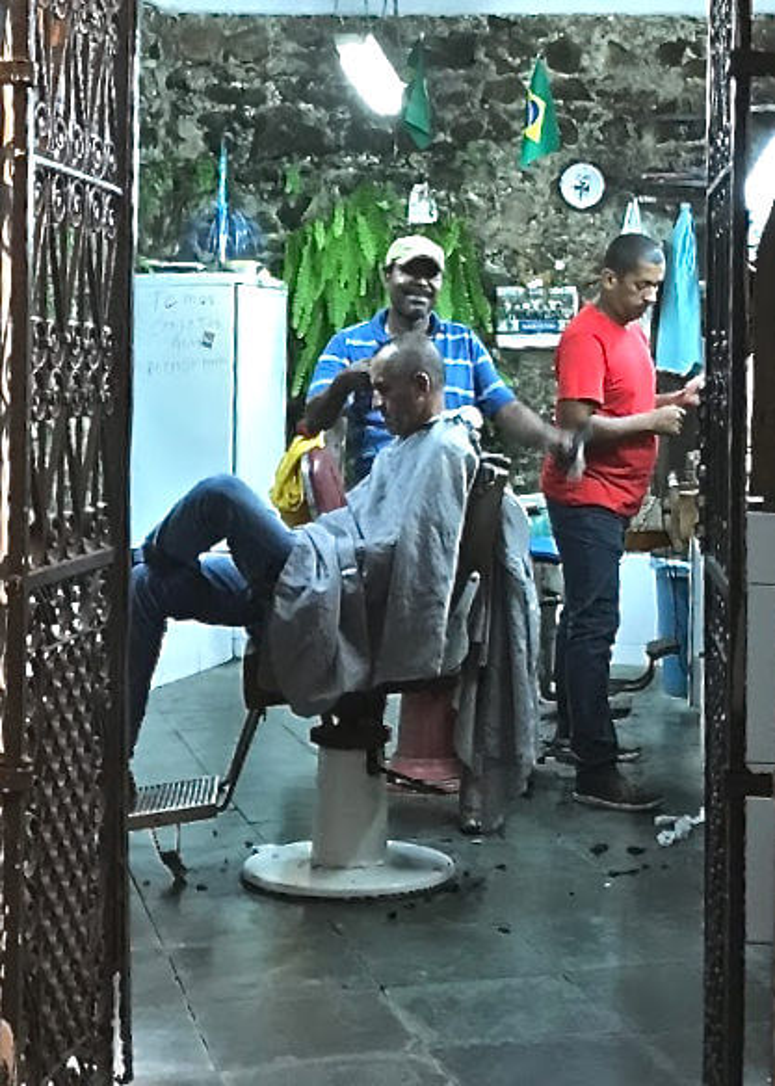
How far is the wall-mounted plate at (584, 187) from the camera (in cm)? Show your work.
Endpoints: (581, 162), (581, 211)
True size ≈ 23.8 cm
Size in pixels = 211 - 162 = 49 px
Focal length ≈ 1660 px
Depth = focal length · true size / size in pixels = 1660 · 23.8 / 49 = 806.3 cm
